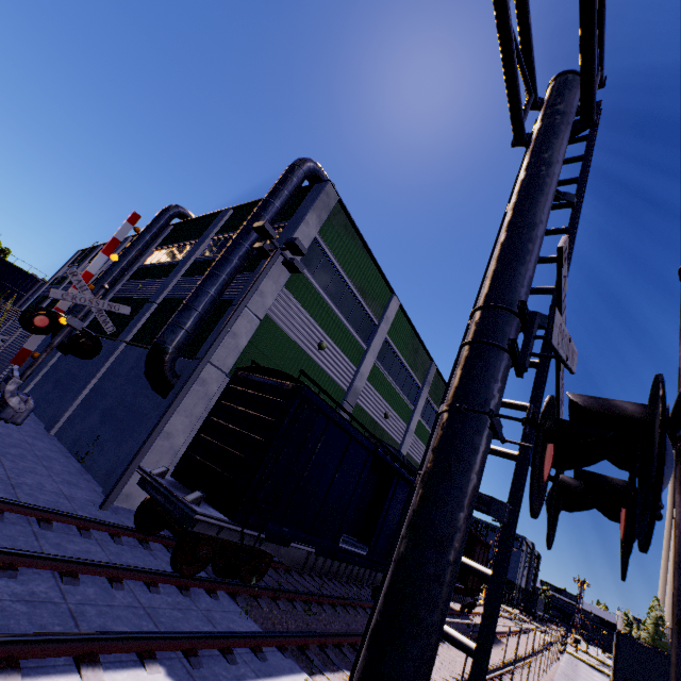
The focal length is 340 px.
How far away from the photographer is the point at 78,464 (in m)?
12.4

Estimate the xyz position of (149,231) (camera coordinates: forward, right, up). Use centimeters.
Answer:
(2347, -1316, 752)

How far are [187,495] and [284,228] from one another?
11.5 metres

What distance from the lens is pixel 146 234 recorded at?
76.5 feet

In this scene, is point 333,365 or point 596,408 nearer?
point 596,408

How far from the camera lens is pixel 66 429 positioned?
14.8 meters

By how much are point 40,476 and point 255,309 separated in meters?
8.01

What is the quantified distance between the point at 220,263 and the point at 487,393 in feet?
40.8

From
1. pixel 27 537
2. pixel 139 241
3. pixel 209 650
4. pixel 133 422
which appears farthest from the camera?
pixel 139 241

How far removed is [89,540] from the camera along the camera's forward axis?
7078 mm

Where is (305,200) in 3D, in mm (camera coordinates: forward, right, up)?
(15836, -1608, 6508)

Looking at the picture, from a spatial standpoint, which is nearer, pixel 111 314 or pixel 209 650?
pixel 209 650

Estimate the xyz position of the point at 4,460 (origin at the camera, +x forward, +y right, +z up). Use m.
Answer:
(9.15, -9.02, -3.22)

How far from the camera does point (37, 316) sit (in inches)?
345

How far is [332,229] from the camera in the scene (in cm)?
1659

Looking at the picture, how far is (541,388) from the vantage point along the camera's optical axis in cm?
312

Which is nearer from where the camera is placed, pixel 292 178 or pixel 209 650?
pixel 209 650

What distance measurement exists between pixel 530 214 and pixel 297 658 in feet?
28.4

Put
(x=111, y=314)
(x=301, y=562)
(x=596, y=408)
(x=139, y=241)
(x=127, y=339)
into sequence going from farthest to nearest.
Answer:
(x=139, y=241), (x=111, y=314), (x=127, y=339), (x=301, y=562), (x=596, y=408)

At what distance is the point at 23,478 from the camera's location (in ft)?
28.1

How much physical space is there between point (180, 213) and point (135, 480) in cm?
2064

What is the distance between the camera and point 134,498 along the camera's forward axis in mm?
10438

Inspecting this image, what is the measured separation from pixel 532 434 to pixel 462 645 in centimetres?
165
